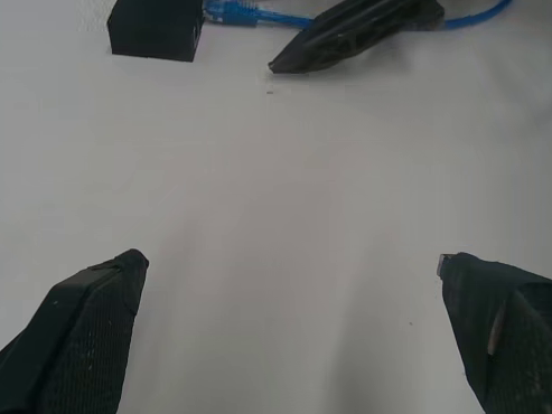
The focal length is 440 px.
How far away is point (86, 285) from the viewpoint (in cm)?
7.4

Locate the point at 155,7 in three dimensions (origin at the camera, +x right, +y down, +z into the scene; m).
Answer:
(-0.062, -0.103, 0.231)

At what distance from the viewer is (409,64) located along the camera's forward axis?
0.247 m

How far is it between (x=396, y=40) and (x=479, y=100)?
59mm

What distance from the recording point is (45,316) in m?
0.067

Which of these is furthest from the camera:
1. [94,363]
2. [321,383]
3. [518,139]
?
[518,139]

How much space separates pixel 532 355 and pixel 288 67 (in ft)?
0.614

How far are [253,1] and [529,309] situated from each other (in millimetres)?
253

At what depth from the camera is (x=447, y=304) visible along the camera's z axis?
0.323ft

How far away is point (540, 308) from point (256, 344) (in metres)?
0.092

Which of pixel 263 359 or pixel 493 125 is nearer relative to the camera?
pixel 263 359

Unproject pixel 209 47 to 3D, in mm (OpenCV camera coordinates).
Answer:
(-36, -86, 244)

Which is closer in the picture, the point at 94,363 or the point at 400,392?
the point at 94,363

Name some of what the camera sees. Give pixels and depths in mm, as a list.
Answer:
- small black box [157,15]: 227 mm

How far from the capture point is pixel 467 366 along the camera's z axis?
0.288 ft

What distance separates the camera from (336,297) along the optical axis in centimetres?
15.8

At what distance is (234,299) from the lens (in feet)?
0.500

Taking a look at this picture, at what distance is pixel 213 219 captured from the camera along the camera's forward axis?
17.4 centimetres
